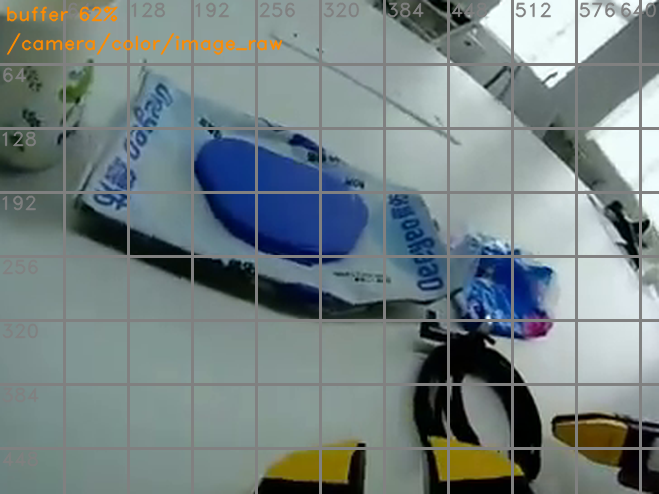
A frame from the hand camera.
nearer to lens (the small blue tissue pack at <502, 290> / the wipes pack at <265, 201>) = wipes pack
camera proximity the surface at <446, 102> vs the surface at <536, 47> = surface at <446, 102>
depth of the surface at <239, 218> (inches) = 7.1
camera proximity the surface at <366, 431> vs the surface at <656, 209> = surface at <366, 431>
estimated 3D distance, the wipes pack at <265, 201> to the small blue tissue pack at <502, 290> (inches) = 8.4
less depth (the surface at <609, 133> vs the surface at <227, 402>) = surface at <227, 402>
